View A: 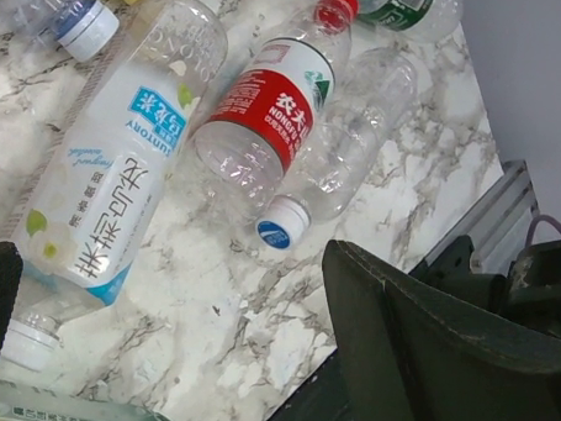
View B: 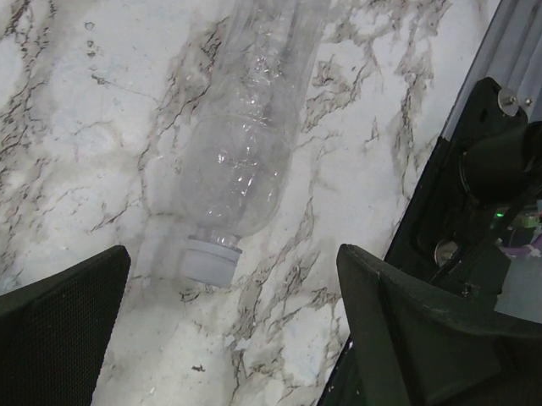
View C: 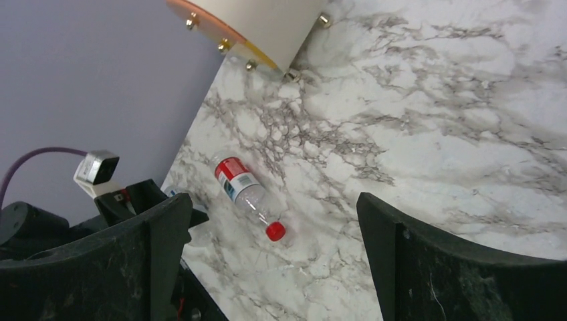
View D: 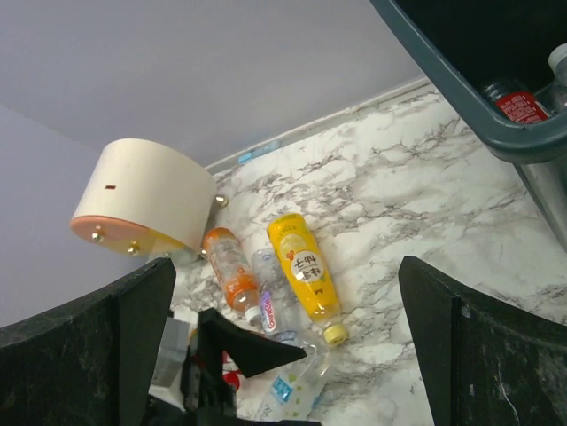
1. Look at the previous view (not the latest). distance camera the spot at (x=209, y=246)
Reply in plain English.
The scene depth at the spot at (x=209, y=246) is 24.9 in.
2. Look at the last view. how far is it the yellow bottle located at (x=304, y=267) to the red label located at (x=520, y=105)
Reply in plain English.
Straight-line distance, the yellow bottle located at (x=304, y=267) to the red label located at (x=520, y=105): 13.4 in.
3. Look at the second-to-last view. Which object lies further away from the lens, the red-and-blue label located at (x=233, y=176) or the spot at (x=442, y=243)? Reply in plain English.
Depth comparison of the red-and-blue label located at (x=233, y=176) and the spot at (x=442, y=243): the farther is the red-and-blue label located at (x=233, y=176).
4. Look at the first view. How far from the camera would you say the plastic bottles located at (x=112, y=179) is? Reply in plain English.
Looking through the camera, the plastic bottles located at (x=112, y=179) are about 9.6 in away.
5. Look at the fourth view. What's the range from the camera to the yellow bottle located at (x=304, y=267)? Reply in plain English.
The yellow bottle located at (x=304, y=267) appears at a camera distance of 22.4 in.
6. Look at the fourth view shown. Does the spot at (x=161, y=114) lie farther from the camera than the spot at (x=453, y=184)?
yep
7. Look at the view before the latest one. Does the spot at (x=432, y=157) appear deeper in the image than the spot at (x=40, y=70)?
nope
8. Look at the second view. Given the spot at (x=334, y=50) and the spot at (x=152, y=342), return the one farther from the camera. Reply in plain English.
Comparing how far the spot at (x=334, y=50) and the spot at (x=152, y=342) are from the camera, the farther is the spot at (x=334, y=50).
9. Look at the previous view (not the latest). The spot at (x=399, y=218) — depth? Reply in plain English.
The range from the camera to the spot at (x=399, y=218) is 4.1 in.
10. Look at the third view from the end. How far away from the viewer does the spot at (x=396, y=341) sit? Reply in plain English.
From where the picture was taken, the spot at (x=396, y=341) is about 3.8 in away.
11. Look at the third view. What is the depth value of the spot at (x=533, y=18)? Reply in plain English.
The spot at (x=533, y=18) appears at a camera distance of 15.0 in.
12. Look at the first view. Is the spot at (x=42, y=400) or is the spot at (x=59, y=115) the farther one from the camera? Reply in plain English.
Given the spot at (x=42, y=400) and the spot at (x=59, y=115), the farther one from the lens is the spot at (x=59, y=115).
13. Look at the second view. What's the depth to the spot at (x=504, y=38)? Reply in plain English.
The distance between the lens and the spot at (x=504, y=38) is 16.0 in.
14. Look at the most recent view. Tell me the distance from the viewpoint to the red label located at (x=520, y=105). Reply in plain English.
From the lens, the red label located at (x=520, y=105) is about 15.1 in away.
